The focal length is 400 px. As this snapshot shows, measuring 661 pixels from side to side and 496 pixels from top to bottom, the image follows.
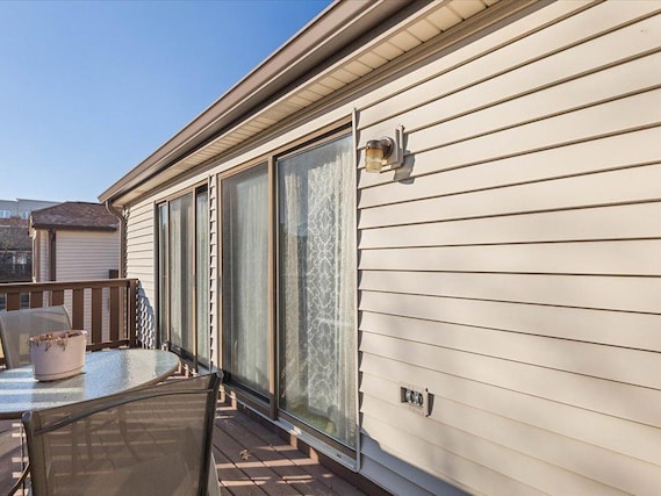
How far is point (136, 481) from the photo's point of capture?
115 cm

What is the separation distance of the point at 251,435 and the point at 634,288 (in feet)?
9.04

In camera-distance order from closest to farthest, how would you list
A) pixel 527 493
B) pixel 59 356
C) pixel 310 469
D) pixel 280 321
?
pixel 527 493
pixel 59 356
pixel 310 469
pixel 280 321

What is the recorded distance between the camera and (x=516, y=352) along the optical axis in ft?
5.33

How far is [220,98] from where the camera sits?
121 inches

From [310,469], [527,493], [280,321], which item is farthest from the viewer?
[280,321]

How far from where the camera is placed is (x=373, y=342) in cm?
227

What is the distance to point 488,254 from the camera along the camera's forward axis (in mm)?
1739

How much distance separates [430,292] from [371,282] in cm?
41

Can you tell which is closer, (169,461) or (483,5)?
(169,461)

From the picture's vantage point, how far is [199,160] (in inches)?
168

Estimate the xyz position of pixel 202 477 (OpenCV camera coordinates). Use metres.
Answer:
(-0.42, 0.76, 1.31)

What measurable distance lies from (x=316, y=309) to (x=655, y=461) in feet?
6.22

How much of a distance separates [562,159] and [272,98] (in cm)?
196

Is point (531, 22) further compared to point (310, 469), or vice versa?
point (310, 469)

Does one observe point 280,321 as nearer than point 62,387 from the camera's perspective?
No

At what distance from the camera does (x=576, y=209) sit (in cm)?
146

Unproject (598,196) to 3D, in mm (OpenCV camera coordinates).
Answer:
(959, -183, 1406)

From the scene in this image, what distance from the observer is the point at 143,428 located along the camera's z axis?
113cm

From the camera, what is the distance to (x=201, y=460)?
1300 millimetres

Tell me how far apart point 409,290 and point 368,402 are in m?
0.73

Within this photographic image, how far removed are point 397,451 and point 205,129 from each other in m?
2.88

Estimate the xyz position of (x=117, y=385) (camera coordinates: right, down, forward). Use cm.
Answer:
(-99, 64, 186)
